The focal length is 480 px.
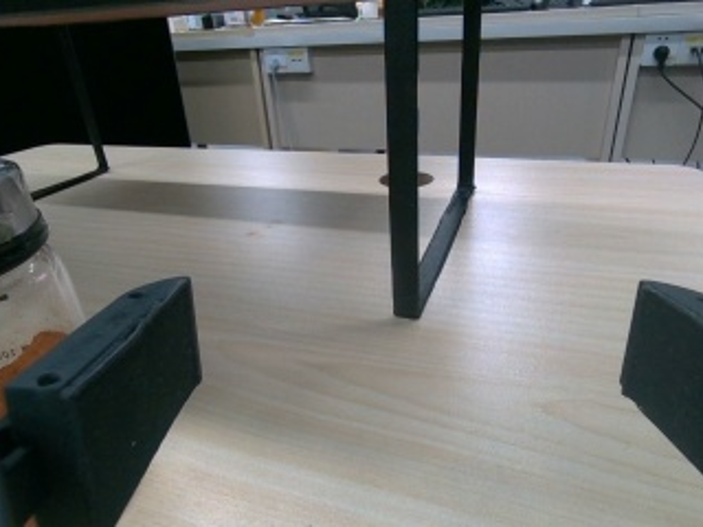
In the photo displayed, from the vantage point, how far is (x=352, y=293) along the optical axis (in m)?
0.30

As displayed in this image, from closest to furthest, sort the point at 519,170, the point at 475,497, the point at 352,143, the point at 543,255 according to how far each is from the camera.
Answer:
the point at 475,497 < the point at 543,255 < the point at 519,170 < the point at 352,143

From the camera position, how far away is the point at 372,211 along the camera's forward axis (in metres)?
0.43

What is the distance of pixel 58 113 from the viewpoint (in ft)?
4.20

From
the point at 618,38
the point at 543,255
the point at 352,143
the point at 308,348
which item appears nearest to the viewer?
the point at 308,348

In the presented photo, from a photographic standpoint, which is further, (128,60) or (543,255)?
(128,60)

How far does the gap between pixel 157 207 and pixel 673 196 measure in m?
0.49

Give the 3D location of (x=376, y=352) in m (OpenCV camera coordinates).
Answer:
(0.013, 0.045, 0.240)

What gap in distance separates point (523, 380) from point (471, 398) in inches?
1.10

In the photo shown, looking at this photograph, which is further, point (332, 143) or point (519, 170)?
point (332, 143)

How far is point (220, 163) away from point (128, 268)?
0.971 feet

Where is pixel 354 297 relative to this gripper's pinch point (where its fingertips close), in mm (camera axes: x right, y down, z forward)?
(-10, 14, 183)

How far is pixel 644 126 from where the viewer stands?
131.8 cm

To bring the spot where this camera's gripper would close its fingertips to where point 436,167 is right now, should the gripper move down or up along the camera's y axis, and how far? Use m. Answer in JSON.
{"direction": "up", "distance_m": 0.115}

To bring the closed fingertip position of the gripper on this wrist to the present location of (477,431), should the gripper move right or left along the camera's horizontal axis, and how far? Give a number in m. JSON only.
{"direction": "right", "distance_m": 0.038}

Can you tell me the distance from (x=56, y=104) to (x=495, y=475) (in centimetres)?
146.8

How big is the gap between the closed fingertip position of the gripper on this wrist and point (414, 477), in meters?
0.09

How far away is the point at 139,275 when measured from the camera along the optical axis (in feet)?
1.14

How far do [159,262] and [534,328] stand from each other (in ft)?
0.89

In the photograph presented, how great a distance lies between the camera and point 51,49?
1252 millimetres

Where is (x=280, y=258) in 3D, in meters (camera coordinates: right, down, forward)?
(-0.052, -0.004, 0.354)

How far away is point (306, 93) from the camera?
5.260 feet

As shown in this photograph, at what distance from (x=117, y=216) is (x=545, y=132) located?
4.193 ft

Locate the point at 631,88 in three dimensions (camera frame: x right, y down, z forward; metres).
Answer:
(0.762, -0.476, 1.273)

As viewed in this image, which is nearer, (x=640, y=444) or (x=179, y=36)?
(x=640, y=444)

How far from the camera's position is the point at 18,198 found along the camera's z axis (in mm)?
152

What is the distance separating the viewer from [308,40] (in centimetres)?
151.6
